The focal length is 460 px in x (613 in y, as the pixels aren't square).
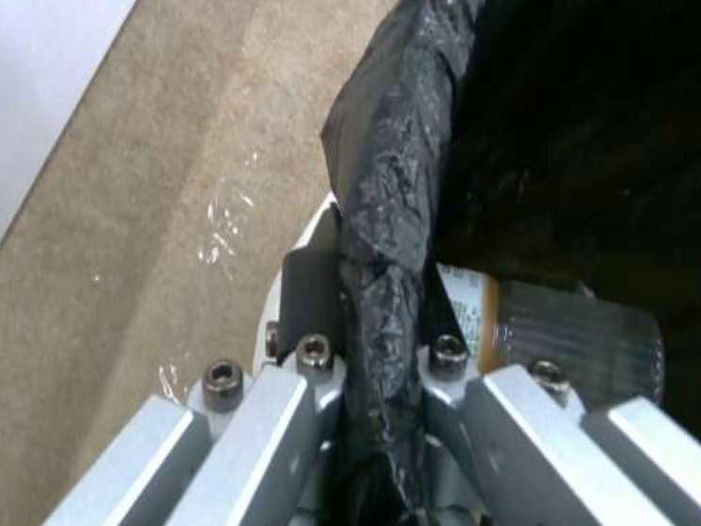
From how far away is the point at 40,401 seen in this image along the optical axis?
1.339 feet

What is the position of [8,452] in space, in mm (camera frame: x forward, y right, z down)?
(388, -306, 128)

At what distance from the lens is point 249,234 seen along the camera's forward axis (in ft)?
1.722

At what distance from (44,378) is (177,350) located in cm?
12.3

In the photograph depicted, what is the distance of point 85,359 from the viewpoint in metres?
0.431

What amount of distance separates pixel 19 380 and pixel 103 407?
80mm

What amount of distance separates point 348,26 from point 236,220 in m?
0.306

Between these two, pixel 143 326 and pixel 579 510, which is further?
pixel 143 326

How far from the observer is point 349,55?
2.170 ft

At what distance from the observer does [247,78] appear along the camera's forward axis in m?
0.595

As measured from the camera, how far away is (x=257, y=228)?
531 mm

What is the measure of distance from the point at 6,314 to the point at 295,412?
468 millimetres

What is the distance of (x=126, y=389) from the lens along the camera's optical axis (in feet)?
1.424

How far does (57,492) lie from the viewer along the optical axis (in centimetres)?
39.2

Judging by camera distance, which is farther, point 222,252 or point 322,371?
point 222,252

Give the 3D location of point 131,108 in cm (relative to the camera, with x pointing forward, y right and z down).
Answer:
(53.0, -26.4, -14.0)

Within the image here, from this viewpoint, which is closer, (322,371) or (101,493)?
(101,493)
